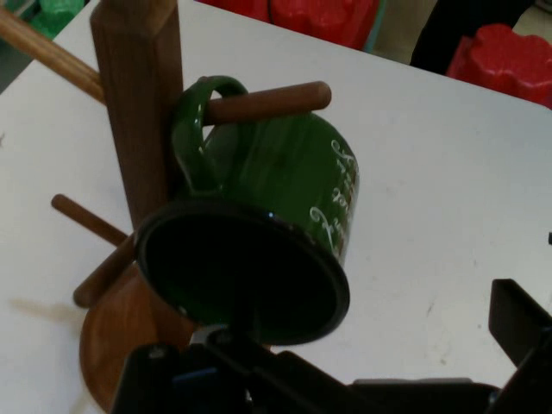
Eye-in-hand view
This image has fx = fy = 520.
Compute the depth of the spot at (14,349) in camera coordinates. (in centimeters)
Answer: 41.0 cm.
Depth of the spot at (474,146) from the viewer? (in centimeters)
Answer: 58.8 cm.
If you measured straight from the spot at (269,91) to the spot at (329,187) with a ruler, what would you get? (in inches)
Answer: 1.8 in.
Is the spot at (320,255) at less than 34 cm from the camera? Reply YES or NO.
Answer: YES.
